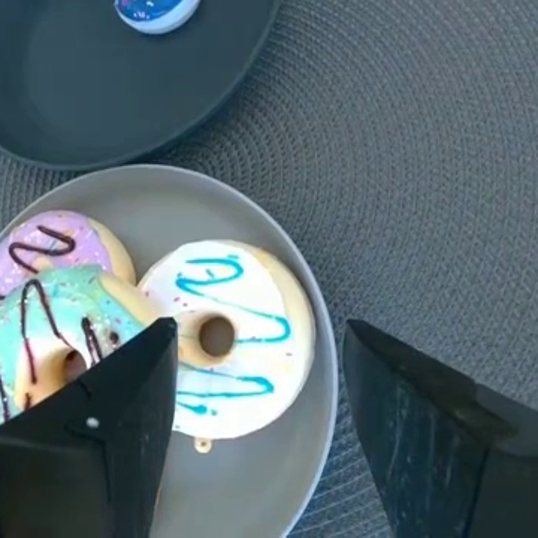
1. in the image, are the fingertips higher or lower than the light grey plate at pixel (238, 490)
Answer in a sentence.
In the image, the fingertips appear higher than the light grey plate at pixel (238, 490).
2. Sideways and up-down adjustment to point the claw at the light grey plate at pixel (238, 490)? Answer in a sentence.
To center the light grey plate at pixel (238, 490) on the tool axis, the gripper moves 0.2cm left and 11.0cm down.
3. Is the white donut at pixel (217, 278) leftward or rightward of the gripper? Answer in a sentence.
Relative to the end effector, the white donut at pixel (217, 278) falls on the left.
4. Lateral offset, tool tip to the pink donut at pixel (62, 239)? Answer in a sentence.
The left/right gap between the gripper fingers and the pink donut at pixel (62, 239) measures 8.3cm left.
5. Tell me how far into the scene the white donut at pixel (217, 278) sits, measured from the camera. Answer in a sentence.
The distance between the lens and the white donut at pixel (217, 278) is 19.9cm.
